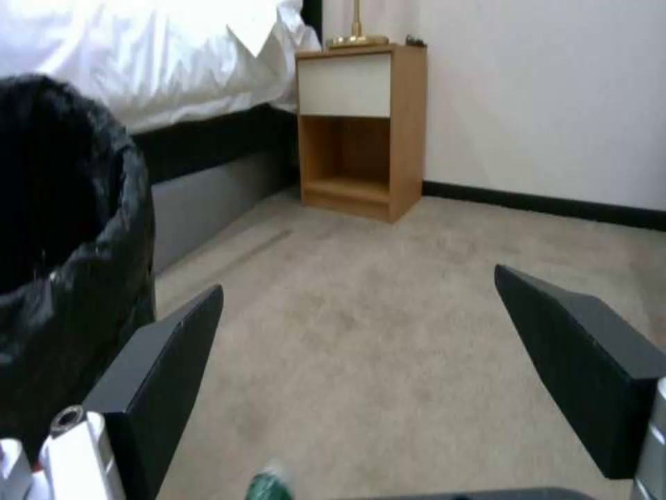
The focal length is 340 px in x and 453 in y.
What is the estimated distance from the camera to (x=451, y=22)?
123.0 centimetres

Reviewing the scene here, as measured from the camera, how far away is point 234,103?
1.065 meters

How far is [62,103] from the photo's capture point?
14.40 inches

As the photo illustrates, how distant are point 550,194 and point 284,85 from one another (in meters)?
0.974

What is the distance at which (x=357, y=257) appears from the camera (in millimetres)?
995

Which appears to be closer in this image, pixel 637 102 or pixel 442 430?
pixel 442 430

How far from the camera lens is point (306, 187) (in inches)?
53.87

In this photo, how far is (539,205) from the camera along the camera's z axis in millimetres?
1214

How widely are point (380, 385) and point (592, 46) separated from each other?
3.465 ft

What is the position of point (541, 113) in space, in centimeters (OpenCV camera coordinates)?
(70.9, -33.7, 114.8)

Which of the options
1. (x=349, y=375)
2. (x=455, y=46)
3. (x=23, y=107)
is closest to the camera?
(x=23, y=107)

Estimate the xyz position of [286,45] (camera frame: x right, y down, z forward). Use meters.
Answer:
(-0.176, -0.575, 1.300)

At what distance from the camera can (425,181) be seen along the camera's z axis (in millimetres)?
1420

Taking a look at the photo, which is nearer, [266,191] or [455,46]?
[455,46]

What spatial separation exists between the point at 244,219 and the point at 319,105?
420mm

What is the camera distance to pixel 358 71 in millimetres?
1110

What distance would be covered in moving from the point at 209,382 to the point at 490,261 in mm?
753

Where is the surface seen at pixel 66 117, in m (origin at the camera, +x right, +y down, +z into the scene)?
(-0.290, -0.106, 0.369)

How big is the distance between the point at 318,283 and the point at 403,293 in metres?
0.217

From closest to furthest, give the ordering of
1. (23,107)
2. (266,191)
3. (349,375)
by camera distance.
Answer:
(23,107)
(349,375)
(266,191)

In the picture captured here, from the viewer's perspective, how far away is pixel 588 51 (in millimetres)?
1042

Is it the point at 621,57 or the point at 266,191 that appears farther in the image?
the point at 266,191

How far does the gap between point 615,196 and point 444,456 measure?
40.70 inches
